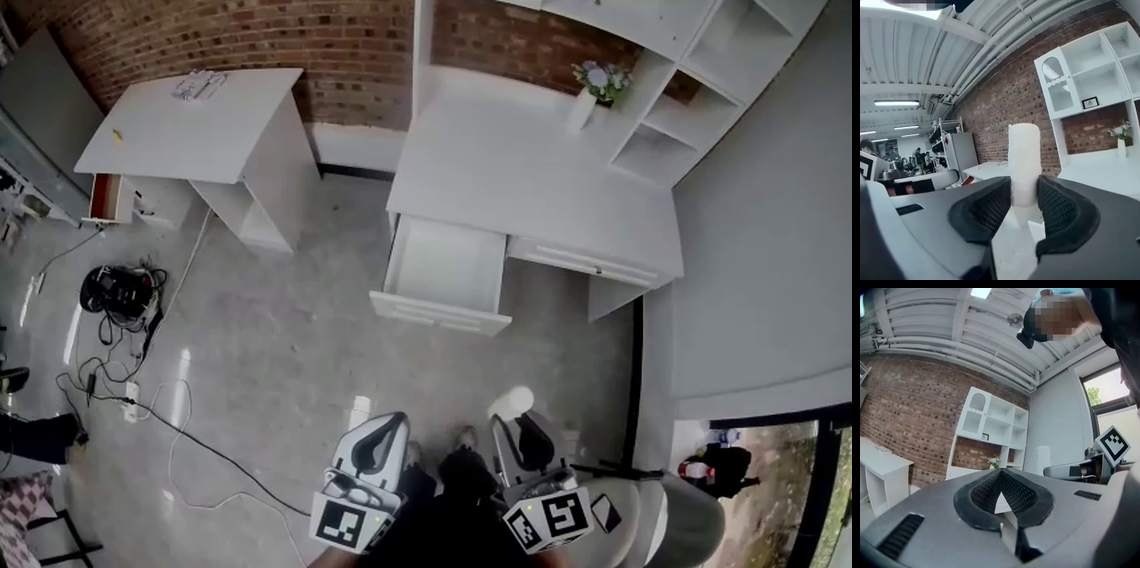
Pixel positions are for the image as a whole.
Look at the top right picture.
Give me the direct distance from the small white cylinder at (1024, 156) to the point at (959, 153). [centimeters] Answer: 234.9 cm
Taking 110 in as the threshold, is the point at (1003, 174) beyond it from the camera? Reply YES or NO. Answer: NO
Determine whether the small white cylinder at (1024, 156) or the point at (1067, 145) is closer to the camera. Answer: the small white cylinder at (1024, 156)
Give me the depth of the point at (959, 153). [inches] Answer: 89.0 in
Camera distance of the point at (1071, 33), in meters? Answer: 0.641 m
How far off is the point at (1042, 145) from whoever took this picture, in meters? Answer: 1.296 m
